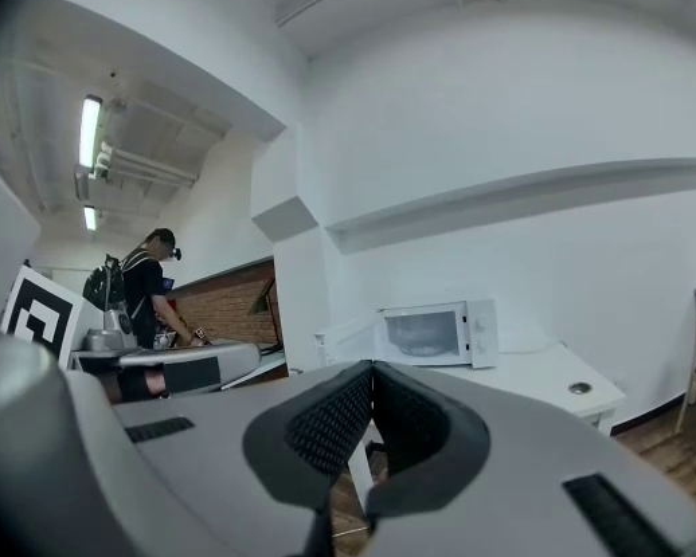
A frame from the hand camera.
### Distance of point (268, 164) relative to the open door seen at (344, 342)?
1.118 metres

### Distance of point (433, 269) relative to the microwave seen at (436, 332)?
0.334 metres

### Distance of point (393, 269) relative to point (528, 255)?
0.691 metres

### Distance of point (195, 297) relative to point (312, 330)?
2.231 metres

